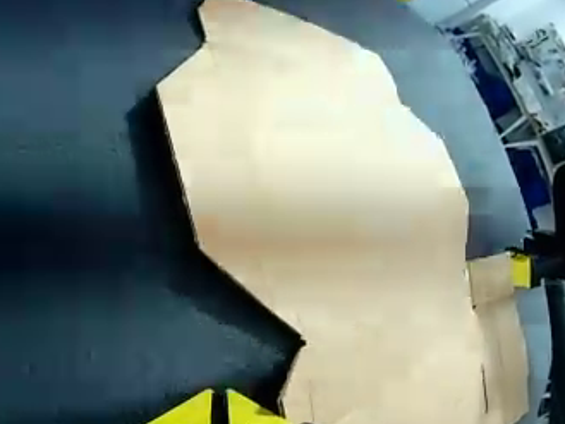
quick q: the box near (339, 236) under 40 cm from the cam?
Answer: Yes
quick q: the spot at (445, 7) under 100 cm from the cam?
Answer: No
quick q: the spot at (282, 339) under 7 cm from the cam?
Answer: No
